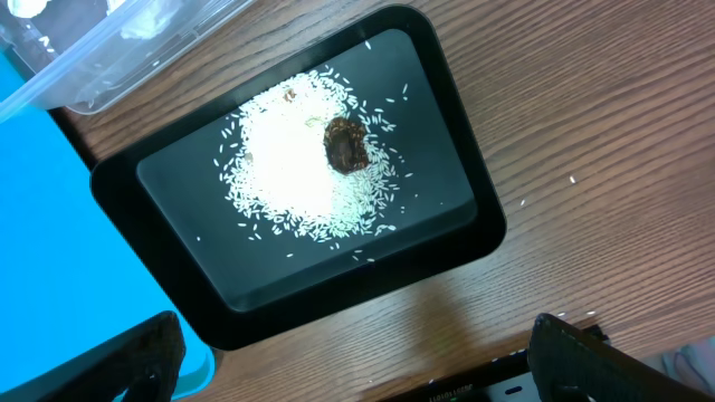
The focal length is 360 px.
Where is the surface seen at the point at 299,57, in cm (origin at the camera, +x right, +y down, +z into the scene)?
(-4.0, -10.5, 26.7)

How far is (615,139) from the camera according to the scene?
279 mm

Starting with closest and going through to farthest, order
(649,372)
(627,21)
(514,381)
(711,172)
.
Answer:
(649,372), (627,21), (711,172), (514,381)

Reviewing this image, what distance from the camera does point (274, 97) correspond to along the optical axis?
0.908 feet

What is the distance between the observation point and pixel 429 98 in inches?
10.76

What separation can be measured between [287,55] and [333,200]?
11.8 cm

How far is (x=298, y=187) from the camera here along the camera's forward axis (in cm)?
30.1

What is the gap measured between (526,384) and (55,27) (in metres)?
0.50

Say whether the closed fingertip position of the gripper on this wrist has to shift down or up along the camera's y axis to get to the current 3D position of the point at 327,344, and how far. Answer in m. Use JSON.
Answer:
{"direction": "down", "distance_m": 0.110}

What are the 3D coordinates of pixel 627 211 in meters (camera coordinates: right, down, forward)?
(0.227, 0.010, 0.299)

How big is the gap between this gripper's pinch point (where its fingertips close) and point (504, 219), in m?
0.20

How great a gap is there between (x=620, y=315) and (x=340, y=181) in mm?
289

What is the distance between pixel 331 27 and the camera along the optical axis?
261 millimetres

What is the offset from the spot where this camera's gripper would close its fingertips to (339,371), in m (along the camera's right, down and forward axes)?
(-0.016, 0.143, 0.279)

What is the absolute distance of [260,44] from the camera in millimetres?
267

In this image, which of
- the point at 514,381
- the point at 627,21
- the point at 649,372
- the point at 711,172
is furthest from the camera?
the point at 514,381

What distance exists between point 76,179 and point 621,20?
1.453ft

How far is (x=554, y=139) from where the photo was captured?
0.28 metres

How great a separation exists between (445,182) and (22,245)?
388 millimetres

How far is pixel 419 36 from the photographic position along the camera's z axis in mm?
255

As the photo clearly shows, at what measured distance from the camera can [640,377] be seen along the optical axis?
0.06 metres

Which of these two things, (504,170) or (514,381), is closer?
(504,170)

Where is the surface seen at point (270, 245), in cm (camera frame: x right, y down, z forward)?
(-7.4, 4.1, 32.2)

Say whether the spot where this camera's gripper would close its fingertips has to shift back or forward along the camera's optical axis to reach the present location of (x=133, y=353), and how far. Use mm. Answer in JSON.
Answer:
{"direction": "back", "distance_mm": 20}

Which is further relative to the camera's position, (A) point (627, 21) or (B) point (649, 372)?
(A) point (627, 21)

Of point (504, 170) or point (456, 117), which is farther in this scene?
point (504, 170)

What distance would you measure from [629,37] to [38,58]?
43.2 cm
